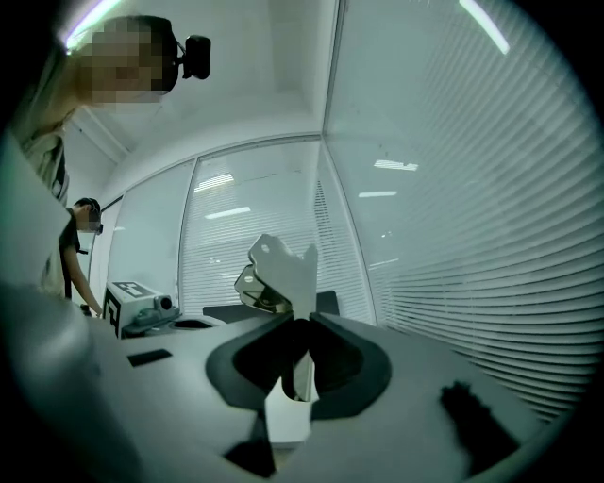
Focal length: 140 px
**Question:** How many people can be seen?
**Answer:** Two people

**Question:** Is the point at 219,309 farther from the camera than the point at 402,235? Yes or no?
**Answer:** yes

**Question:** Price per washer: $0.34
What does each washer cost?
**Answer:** Each washer costs $0.34.

**Question:** Is the spot at 282,274 out past 20 cm from the camera? Yes or no?
**Answer:** no

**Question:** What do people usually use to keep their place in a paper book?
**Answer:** A bookmark

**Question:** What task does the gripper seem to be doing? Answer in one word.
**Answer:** Grasping

**Question:** depth of the point at 222,266
Answer in centimetres.
**Answer:** 73.7

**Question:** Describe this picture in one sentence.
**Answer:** A fisheye view shows a gripper with dark jaws at a pale metal-looking part, in a white room with glass walls and blinds, with two people on the left.

